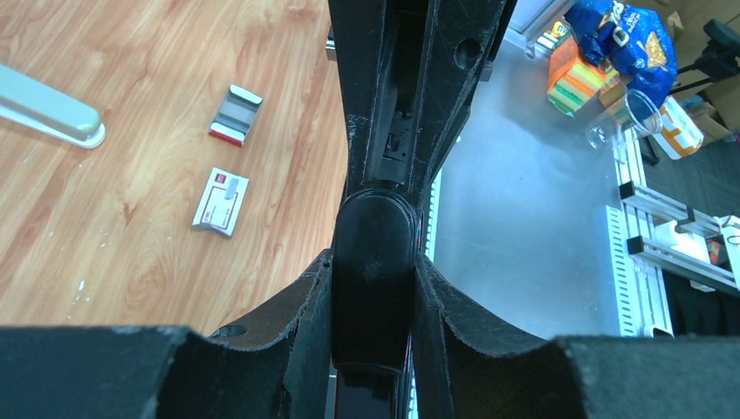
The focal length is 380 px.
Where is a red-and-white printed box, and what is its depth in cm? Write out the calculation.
Position in the image: (220, 201)
Opposite edges: (211, 230), (231, 174)
Size in pixels = sqrt((231 - 211)^2 + (230 - 174)^2) = 59 px
Physical size ≈ 6.4 cm
Depth = focal length * physical size / size in pixels = 380 * 6.4 / 59 = 41.2 cm
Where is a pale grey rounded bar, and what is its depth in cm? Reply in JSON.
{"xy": [47, 108], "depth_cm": 32.6}
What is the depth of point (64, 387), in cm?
3.1
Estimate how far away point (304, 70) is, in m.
0.504
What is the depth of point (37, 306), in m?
0.310
